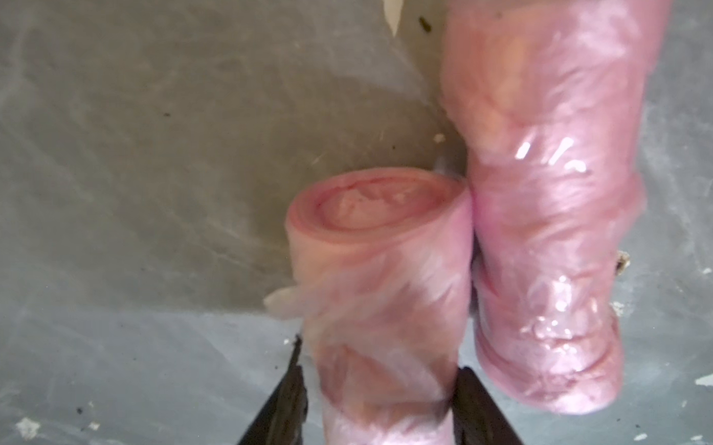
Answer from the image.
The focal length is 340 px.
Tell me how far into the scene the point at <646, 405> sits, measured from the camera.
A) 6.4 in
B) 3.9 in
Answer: A
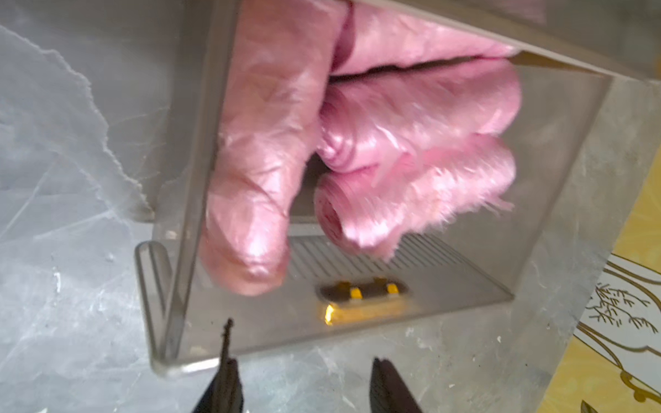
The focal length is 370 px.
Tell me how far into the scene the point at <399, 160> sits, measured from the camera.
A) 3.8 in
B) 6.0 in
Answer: B
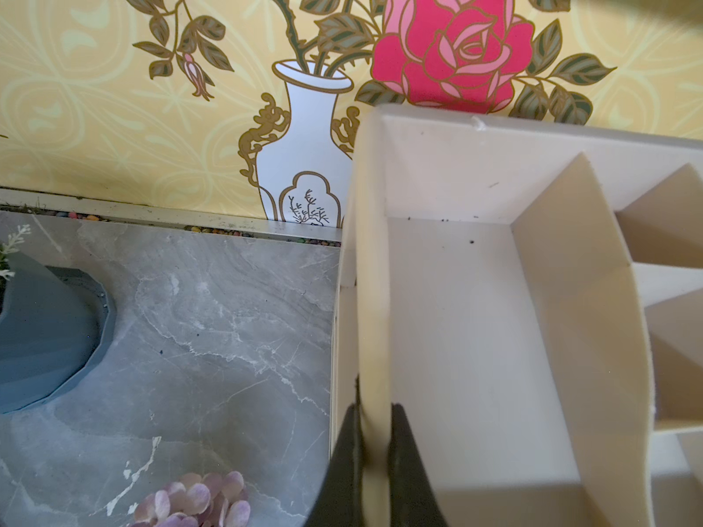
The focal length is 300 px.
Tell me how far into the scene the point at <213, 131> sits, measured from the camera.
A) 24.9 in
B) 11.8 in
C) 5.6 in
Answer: B
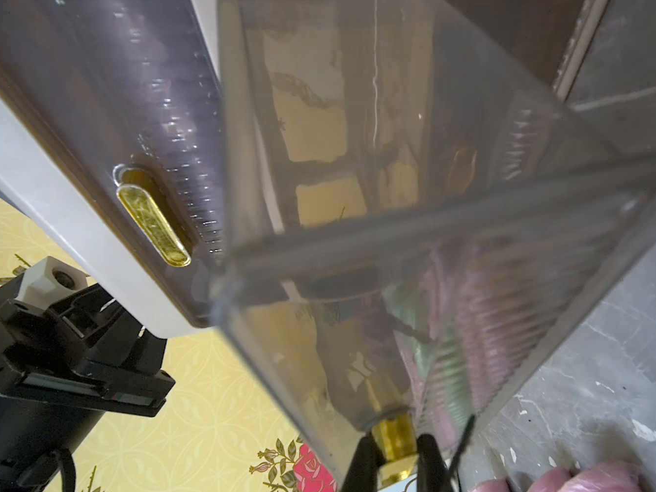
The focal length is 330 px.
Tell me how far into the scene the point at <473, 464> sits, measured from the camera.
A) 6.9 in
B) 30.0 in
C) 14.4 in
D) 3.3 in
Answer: C
